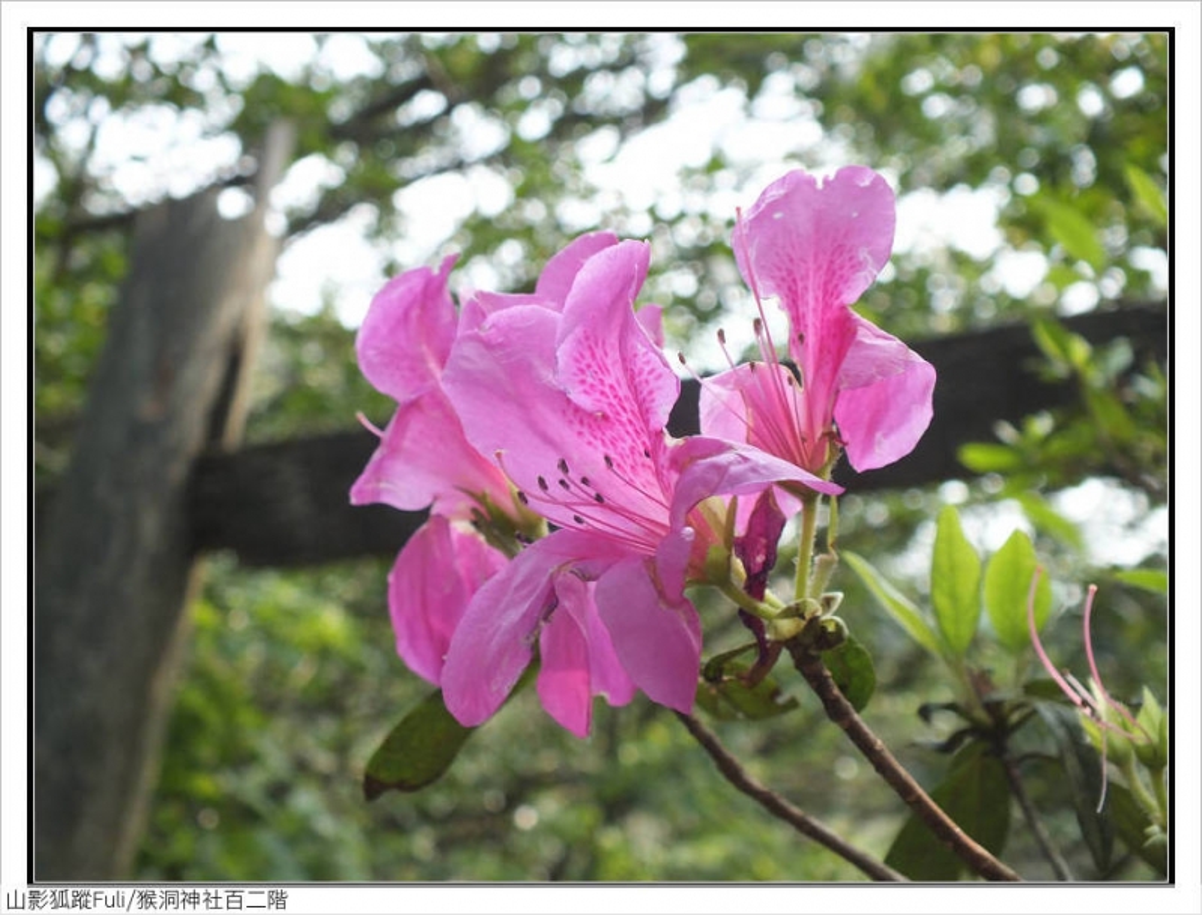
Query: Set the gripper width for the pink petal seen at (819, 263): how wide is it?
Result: approximately 26 millimeters
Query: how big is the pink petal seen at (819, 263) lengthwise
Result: approximately 44 millimeters
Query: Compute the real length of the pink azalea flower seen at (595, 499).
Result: approximately 85 millimeters
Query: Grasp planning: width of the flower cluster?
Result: approximately 115 millimeters
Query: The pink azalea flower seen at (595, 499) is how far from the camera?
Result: approximately 305 millimeters
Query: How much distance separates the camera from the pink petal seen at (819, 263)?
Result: approximately 310 millimeters
